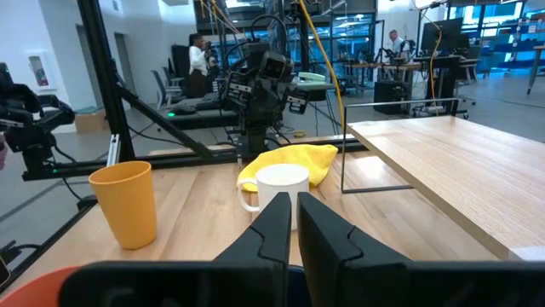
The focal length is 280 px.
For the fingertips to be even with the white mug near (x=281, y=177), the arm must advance 12 inches.
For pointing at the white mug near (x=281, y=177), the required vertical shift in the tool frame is down.
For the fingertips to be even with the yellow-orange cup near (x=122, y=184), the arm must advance 10 inches.
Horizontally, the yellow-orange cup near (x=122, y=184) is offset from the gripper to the left.
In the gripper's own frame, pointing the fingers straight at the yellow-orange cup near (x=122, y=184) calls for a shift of 9 inches left and 5 inches down.
